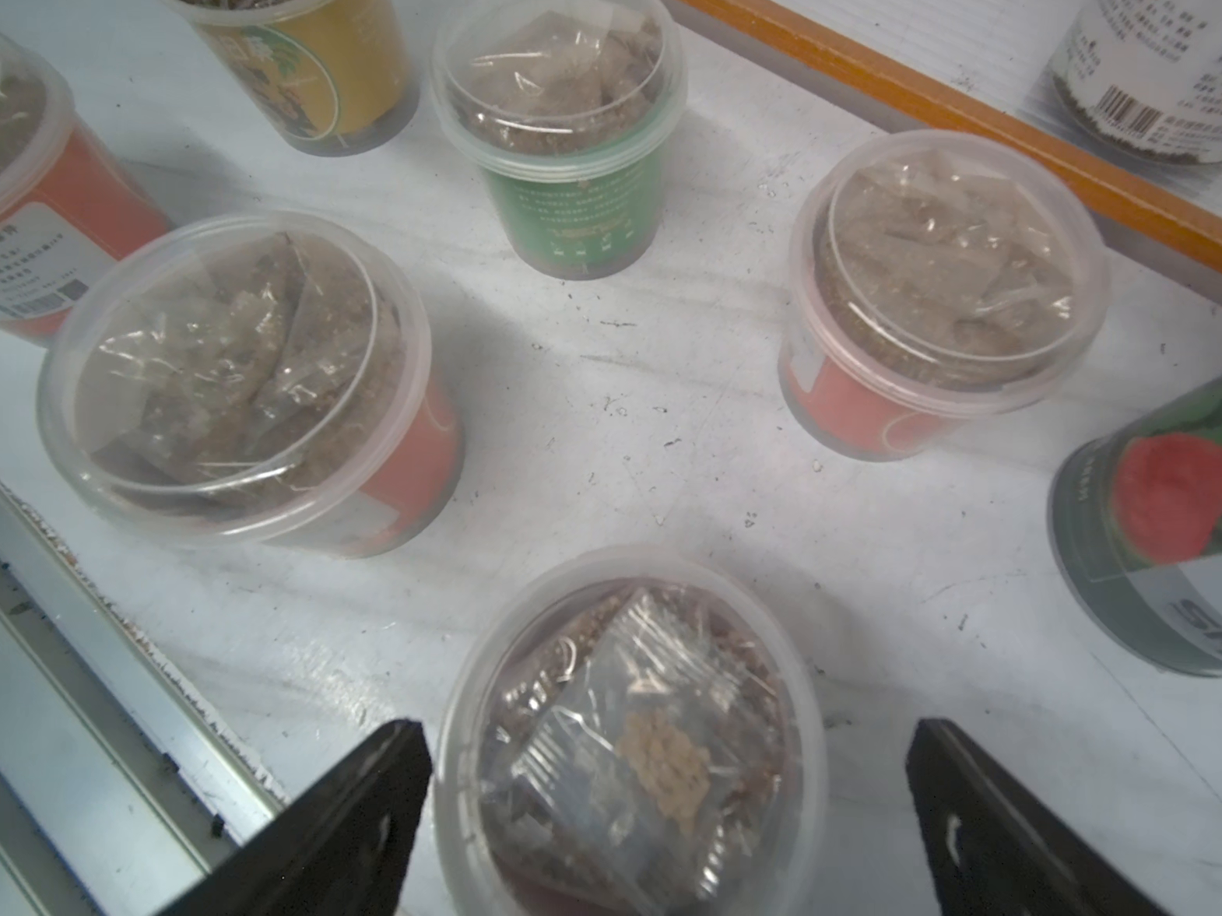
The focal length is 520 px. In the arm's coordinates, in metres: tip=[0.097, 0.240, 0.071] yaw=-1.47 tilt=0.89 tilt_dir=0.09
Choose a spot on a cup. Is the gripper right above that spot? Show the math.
Cup: at (629, 693)
Going straight down, the gripper lands at: (675, 747)
Gap right in the picture ≈ -0.008 m
Gap up in the picture ≈ 0.008 m
Picture right, in the arm's axes = (cos(yaw), sin(yaw)) = (cos(-1.47), sin(-1.47)) = (0.101, -0.995)
Picture up, in the arm's axes = (-sin(yaw), cos(yaw)) = (0.995, 0.101)
Move = gap right · picture right + gap up · picture up = -0.008 · (0.101, -0.995) + 0.008 · (0.995, 0.101) = (0.007, 0.009) m
New position = tip + move = (0.097, 0.240) + (0.007, 0.009) = (0.104, 0.249) m
Length of the move = √(0.007² + 0.009²) = 0.011 m
Lined up (within 0.02 m)? 0.011 < 0.02, so yes
